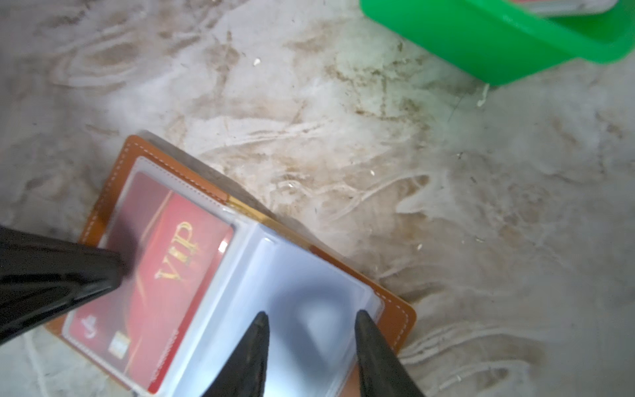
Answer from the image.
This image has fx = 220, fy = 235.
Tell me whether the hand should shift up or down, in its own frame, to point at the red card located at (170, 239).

up

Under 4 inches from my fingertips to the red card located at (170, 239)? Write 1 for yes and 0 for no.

1

